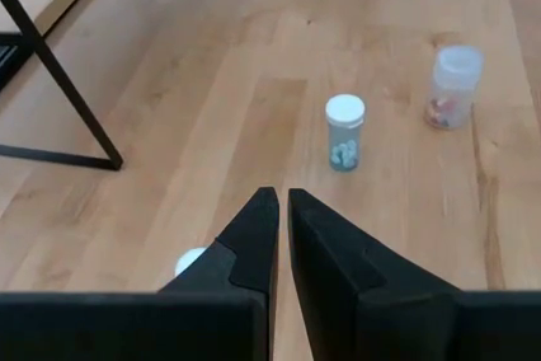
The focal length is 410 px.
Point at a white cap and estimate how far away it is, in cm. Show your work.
Pixel: (346, 106)
Edge pixels: (327, 111), (363, 111)
Span in pixels = 363 − 327 = 36 px
Real span ≈ 2.4 cm
Depth = focal length × real span ÷ span in pixels = 410 × 2.4 ÷ 36 = 27.3 cm
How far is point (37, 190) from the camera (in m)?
0.364
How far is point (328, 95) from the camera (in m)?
0.375
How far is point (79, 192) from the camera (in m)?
0.355
